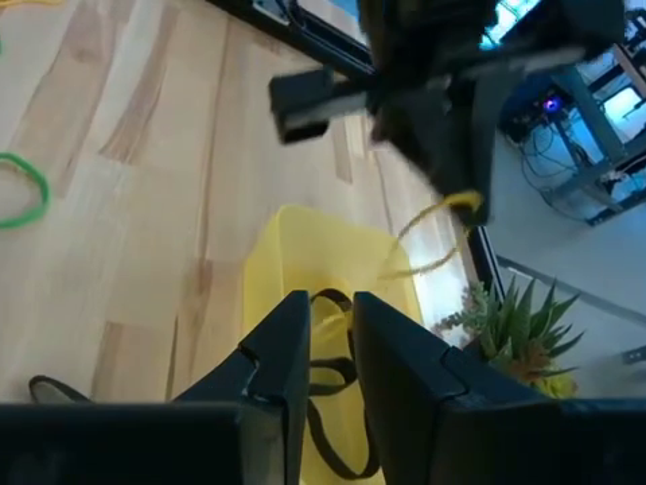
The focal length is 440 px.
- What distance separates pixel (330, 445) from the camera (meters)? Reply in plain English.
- The z-distance from the camera to pixel (330, 445) is 0.304 m.
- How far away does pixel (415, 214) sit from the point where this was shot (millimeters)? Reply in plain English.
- Along the camera's viewing axis, pixel (415, 214) is 535 mm out.
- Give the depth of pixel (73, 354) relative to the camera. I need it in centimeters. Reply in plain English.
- In camera coordinates, pixel (73, 354) has a depth of 24.7 cm.
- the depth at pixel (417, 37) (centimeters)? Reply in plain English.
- From the viewpoint of this photo, pixel (417, 37) is 21.9 cm away.
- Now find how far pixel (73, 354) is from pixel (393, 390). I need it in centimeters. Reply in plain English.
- Pixel (393, 390) and pixel (73, 354) are 23.3 cm apart.
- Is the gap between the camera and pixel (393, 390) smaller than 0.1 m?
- Yes
